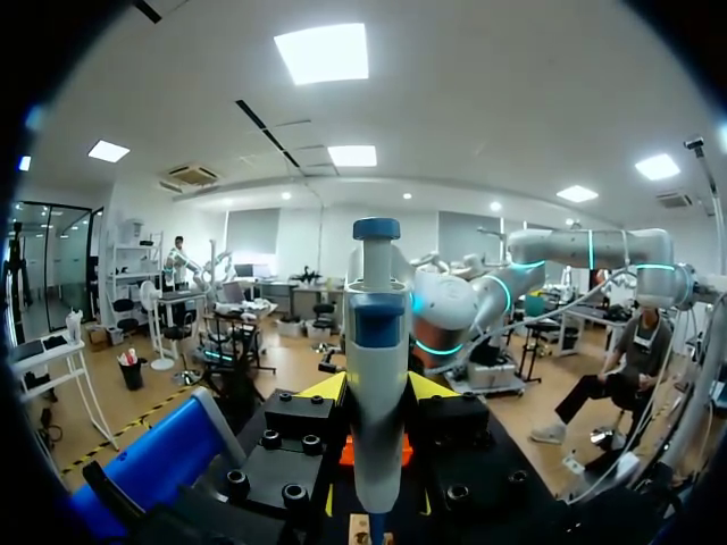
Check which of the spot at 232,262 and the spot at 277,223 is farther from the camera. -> spot at 277,223
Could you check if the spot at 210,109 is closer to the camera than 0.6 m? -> nope
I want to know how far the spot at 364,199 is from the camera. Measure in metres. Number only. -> 4.68
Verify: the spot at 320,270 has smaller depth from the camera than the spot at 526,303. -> nope
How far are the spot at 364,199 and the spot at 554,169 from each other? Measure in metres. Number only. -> 3.56
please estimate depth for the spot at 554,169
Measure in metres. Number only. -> 2.31
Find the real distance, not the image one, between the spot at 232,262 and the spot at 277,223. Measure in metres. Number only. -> 2.57
